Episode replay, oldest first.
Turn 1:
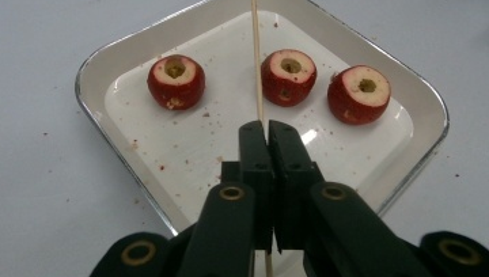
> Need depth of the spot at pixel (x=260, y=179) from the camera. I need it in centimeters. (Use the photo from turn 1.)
7.7 cm.
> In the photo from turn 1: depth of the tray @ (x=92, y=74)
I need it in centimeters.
15.0 cm.
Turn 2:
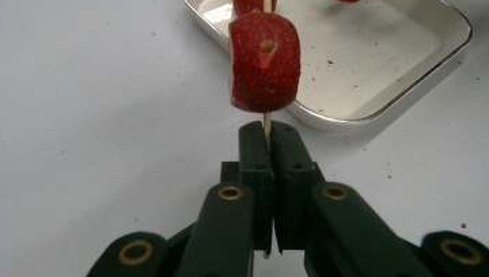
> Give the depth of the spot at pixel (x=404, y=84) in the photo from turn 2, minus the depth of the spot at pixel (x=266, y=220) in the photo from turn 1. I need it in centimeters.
10.3 cm.
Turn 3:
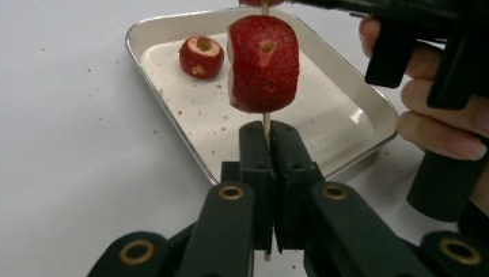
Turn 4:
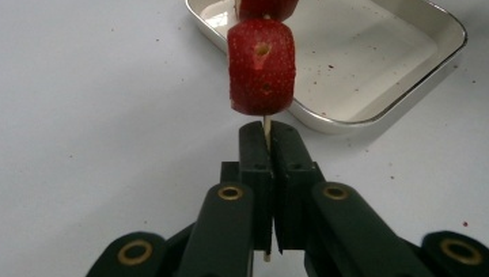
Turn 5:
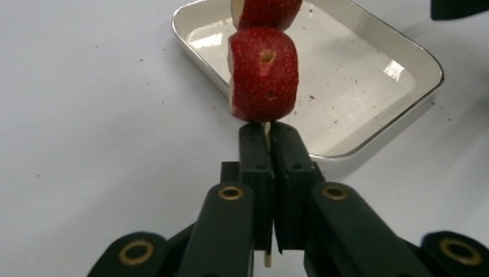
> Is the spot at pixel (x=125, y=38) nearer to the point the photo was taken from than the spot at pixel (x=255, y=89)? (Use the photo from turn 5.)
No.
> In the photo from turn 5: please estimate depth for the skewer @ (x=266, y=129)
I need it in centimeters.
8.9 cm.
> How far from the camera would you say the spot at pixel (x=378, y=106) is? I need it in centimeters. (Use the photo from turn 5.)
19.7 cm.
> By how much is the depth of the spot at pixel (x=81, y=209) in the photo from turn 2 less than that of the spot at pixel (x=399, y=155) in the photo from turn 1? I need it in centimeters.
3.0 cm.
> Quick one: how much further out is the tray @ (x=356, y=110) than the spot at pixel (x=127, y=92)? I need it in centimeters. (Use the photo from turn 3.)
4.7 cm.
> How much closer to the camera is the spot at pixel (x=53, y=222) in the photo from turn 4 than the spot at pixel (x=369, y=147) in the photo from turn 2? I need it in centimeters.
3.3 cm.
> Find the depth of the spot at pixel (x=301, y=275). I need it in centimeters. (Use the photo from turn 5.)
13.0 cm.
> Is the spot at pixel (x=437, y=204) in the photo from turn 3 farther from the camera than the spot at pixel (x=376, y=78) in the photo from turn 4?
No.
